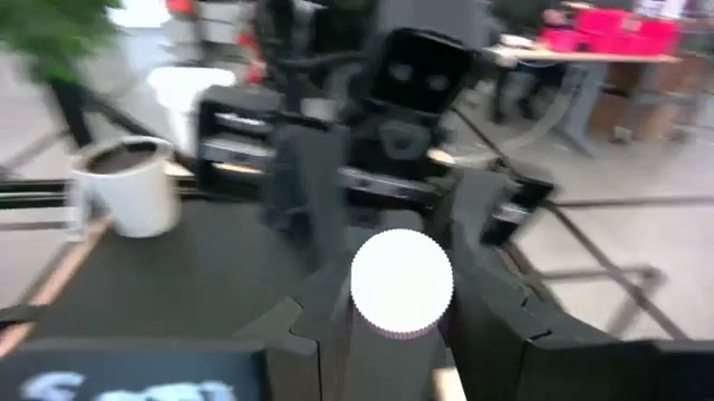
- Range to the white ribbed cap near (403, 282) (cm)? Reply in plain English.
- The white ribbed cap near (403, 282) is at a depth of 9.2 centimetres.
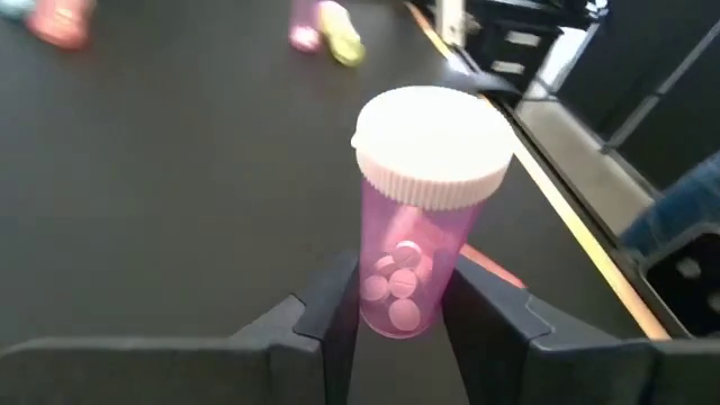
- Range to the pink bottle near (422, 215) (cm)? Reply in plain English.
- The pink bottle near (422, 215) is at a depth of 6.4 centimetres.
